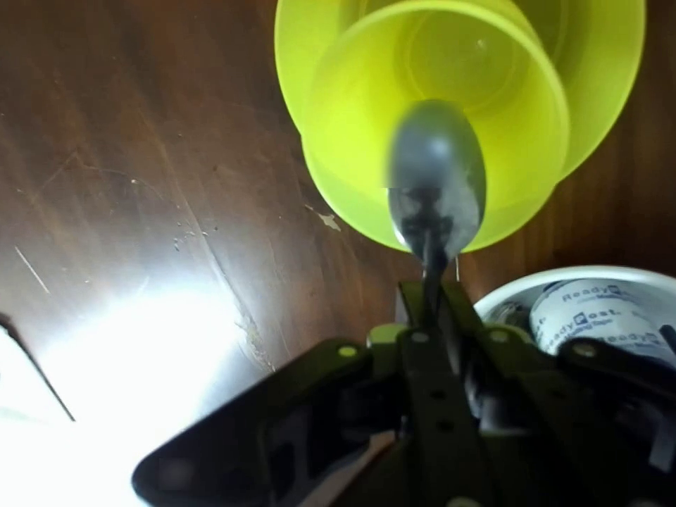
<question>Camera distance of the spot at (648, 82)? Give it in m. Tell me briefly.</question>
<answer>0.209 m from the camera.</answer>
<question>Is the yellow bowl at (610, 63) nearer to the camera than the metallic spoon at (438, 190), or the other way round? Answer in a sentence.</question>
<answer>That would be the metallic spoon.</answer>
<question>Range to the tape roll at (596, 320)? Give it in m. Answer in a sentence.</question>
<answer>That's 0.220 m.</answer>
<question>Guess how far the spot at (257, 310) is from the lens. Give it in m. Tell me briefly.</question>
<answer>0.359 m from the camera.</answer>
